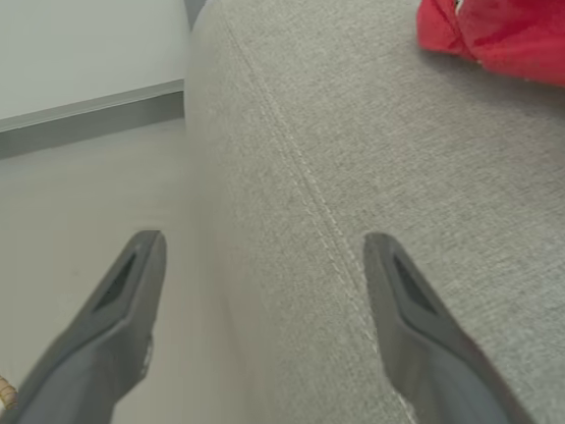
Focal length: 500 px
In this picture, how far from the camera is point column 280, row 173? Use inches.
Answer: 9.5
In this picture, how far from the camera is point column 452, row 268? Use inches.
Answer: 6.9
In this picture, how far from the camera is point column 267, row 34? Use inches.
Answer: 11.9
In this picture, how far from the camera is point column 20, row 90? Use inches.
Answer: 25.5
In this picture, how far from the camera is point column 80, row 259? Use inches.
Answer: 23.1
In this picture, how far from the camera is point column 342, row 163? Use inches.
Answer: 8.7
